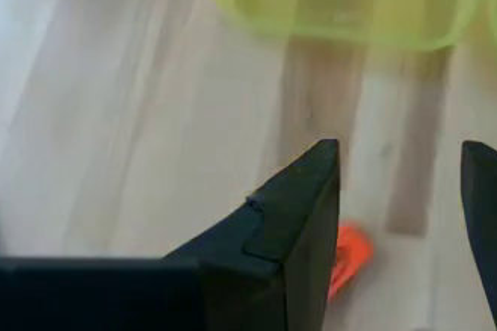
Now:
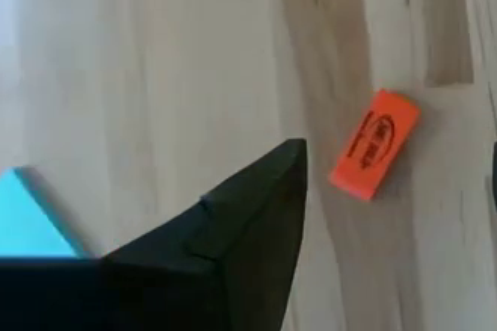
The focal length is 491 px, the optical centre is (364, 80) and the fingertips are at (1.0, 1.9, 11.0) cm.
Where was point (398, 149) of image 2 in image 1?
[347, 280]
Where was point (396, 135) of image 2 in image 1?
[348, 266]
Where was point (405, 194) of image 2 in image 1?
[343, 324]
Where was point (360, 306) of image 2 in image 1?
out of view
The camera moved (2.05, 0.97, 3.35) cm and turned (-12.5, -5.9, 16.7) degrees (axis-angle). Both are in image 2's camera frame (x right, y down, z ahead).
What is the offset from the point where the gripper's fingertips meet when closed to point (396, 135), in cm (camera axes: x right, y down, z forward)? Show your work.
In image 1: (348, 266)
Lens distortion: small
Corrected for the turn = (348, 266) rotated by (12.5, 5.9, -16.7) degrees = (434, 143)
Disparity in x = 434 − 396 = 38 px
Pixels from centre = 434 − 364 = 70 px
Depth = (focal length × move right − pixels from centre × move ahead) ÷ disparity = (491 × 2.05 − 70 × 3.35) ÷ 38 = (1006.55 − 234.5) ÷ 38 = 772.05 ÷ 38 = 20.3 cm
Right of the camera = (x − centre x) × depth ÷ focal length = (396 − 364) × 20.3 ÷ 491 = 1.3 cm
Down from the camera = (y − centre y) × depth ÷ focal length = (135 − 80) × 20.3 ÷ 491 = 2.3 cm
Offset = (right, down, depth) − fingertips = (1.3, 2.3, 20.3) − (1.0, 1.9, 11.0) = (0.3, 0.4, 9.3) cm
Between the fingers? no
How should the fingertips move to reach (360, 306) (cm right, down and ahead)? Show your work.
In image 1: out of view, so can't triangulate
Depth ≈ 21.6 cm
Right of the camera = (x − centre x) × depth ÷ focal length = (360 − 364) × 21.6 ÷ 491 = -0.2 cm
Down from the camera = (y − centre y) × depth ÷ focal length = (306 − 80) × 21.6 ÷ 491 = 9.9 cm
Offset = (right, down, depth) − fingertips = (-0.2, 9.9, 21.6) − (1.0, 1.9, 11.0) = (-1.2, 8.0, 10.6) cm
Between the fingers? no
